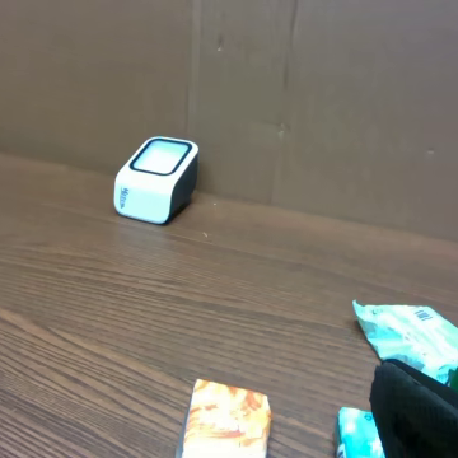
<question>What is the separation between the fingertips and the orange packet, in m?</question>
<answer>about 0.196 metres</answer>
